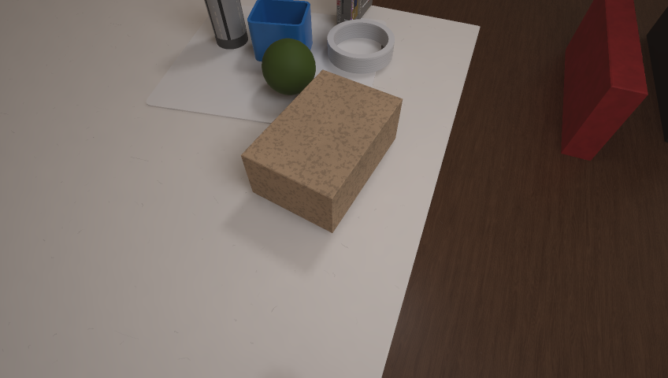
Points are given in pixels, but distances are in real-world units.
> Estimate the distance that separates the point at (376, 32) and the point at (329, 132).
10.1 inches
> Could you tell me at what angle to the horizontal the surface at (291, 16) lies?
90°
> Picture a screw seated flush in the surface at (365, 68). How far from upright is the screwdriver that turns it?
90°
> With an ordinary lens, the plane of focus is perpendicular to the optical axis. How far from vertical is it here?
55°
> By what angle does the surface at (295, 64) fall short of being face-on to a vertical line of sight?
50°
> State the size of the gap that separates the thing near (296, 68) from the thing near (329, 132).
1.0 inches
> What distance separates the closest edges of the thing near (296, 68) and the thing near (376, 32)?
1.6 inches
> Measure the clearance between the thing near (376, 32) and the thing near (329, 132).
3.2 inches
